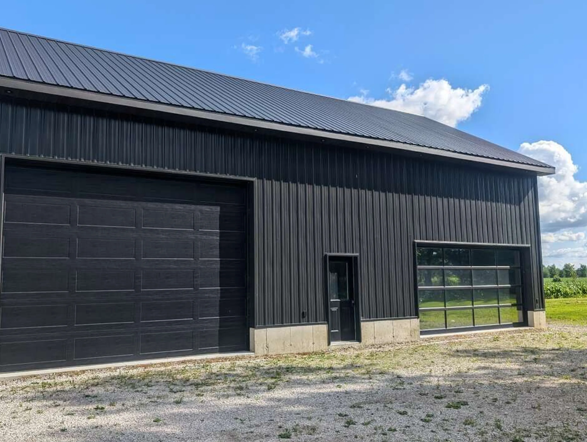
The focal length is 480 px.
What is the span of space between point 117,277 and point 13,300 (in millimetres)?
1781

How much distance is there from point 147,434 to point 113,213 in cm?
520

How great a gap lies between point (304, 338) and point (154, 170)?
4924mm

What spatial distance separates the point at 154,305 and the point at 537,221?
12433mm

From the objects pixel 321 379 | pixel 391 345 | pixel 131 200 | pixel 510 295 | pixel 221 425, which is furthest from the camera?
pixel 510 295

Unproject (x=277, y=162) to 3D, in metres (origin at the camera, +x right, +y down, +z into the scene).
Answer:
(-0.37, -1.35, 11.00)

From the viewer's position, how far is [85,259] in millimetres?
8803

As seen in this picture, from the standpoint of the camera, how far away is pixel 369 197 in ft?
40.1

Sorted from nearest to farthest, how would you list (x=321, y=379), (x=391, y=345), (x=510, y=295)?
(x=321, y=379), (x=391, y=345), (x=510, y=295)

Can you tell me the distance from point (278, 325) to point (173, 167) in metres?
4.09

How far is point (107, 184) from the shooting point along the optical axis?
30.2 feet

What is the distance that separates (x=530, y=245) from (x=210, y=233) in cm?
1057

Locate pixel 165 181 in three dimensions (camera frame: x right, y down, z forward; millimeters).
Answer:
(-2663, -822, 9823)

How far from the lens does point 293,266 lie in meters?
10.9

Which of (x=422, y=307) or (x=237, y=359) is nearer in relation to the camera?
(x=237, y=359)

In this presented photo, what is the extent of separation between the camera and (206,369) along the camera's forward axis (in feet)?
28.5

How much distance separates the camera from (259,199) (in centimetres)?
1066

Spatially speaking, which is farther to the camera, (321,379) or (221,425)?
(321,379)

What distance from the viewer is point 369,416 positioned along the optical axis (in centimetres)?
562

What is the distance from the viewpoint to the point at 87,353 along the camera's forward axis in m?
8.65

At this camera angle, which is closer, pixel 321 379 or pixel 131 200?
pixel 321 379

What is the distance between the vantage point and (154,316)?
9.36 m

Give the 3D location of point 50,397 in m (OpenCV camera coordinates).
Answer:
(-3.43, 2.50, 6.59)
